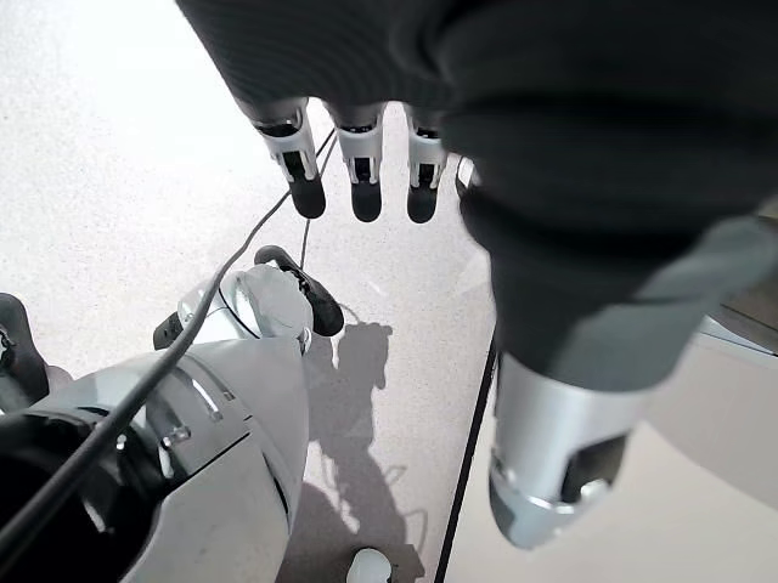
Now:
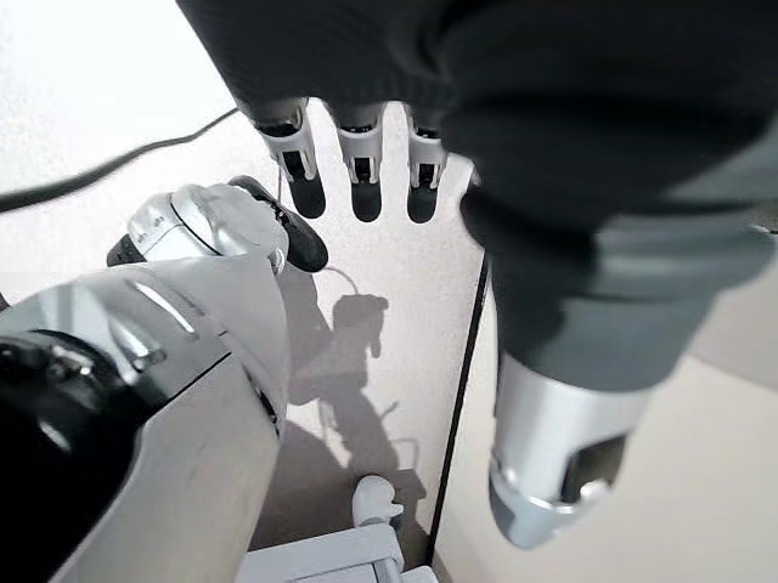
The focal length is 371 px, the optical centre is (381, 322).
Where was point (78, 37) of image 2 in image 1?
[139, 120]
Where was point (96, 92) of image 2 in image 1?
[149, 168]
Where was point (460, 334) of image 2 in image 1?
[467, 403]
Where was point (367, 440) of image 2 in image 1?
[372, 506]
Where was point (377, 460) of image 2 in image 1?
[378, 530]
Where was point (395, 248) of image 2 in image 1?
[409, 316]
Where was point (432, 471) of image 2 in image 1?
[432, 548]
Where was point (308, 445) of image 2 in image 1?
[306, 509]
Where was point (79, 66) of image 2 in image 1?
[137, 145]
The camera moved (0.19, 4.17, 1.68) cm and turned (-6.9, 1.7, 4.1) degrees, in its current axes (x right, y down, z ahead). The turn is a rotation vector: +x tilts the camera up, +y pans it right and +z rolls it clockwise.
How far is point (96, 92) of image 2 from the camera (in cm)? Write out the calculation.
Match in image 1: (149, 168)
Lens distortion: too large to triangulate
Estimated depth ≈ 55.7 cm
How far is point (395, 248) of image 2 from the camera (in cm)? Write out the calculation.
Match in image 1: (409, 316)
Lens distortion: small
Without the rotation = (409, 316) rotated by (6.9, -1.7, -4.1) degrees = (396, 269)
Disparity in y = 269 − 248 = 21 px
Pixels from centre = 269 − 322 = -53 px
Depth = (focal length × move down − pixels from centre × move ahead) ÷ disparity = (371 × 4.17 − (-53) × 1.68) ÷ 21 = (1547.07 − (-89.04)) ÷ 21 = 1636.11 ÷ 21 = 77.9 cm
